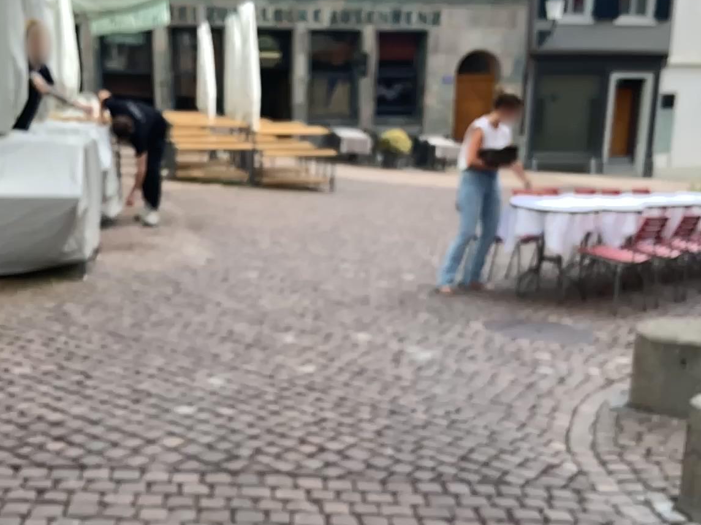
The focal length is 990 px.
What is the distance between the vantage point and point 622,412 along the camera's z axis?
479 centimetres

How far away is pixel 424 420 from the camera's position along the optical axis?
4399 mm

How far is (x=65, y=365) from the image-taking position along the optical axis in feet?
15.7

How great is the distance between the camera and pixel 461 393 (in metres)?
4.88

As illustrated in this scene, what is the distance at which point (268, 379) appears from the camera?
482 cm

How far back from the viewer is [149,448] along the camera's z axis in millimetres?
3754

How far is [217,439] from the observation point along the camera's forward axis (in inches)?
154

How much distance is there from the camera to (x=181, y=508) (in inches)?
127

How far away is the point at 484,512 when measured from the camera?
338 cm
